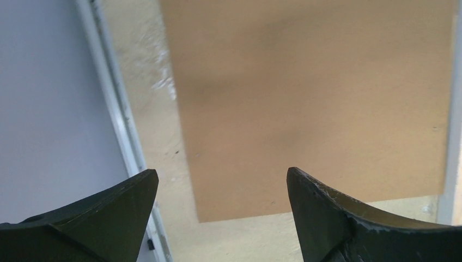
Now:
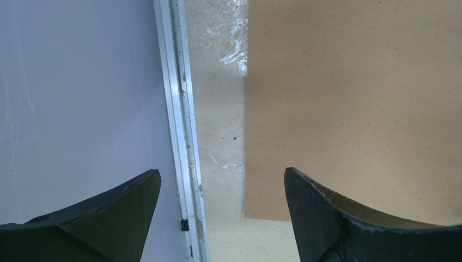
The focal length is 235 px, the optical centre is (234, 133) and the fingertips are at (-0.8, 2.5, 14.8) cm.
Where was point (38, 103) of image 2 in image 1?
out of view
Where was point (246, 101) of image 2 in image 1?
[180, 118]
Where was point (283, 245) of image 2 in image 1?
[240, 242]
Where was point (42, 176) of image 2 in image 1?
out of view
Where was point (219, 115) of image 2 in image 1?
[160, 134]
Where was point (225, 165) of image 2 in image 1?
[173, 178]
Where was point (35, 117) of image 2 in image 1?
out of view
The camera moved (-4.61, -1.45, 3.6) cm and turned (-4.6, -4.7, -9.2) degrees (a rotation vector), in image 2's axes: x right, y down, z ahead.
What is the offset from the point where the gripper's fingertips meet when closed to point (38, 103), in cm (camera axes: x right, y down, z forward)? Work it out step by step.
Same point in image 1: out of view, so can't triangulate
Depth by eye ≈ 13.4 cm
Right of the camera = (x − centre x) × depth ÷ focal length = (38 − 234) × 13.4 ÷ 235 = -11.2 cm
Down from the camera = (y − centre y) × depth ÷ focal length = (103 − 133) × 13.4 ÷ 235 = -1.7 cm
Offset = (right, down, depth) − fingertips = (-11.2, -1.7, 13.4) − (-0.8, 2.5, 14.8) = (-10.4, -4.2, -1.4) cm
Between the fingers? no
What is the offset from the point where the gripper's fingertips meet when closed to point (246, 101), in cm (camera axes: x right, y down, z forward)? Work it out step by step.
Same point in image 1: (180, 118)
Lens distortion: small
Corrected for the turn = (180, 118) rotated by (4.6, 4.7, 9.2) degrees = (204, 92)
Parallax in x = 204 − 246 = -42 px
Pixels from centre = 204 − 234 = -30 px
Depth = (focal length × move right − pixels from centre × move ahead) ÷ parallax = (235 × (-4.61) − (-30) × 3.6) ÷ (-42) = (-1083.35 − (-108)) ÷ (-42) = -975.35 ÷ (-42) = 23.2 cm
Right of the camera = (x − centre x) × depth ÷ focal length = (246 − 234) × 23.2 ÷ 235 = 1.2 cm
Down from the camera = (y − centre y) × depth ÷ focal length = (101 − 133) × 23.2 ÷ 235 = -3.2 cm
Offset = (right, down, depth) − fingertips = (1.2, -3.2, 23.2) − (-0.8, 2.5, 14.8) = (2.0, -5.7, 8.4) cm
Between the fingers? no
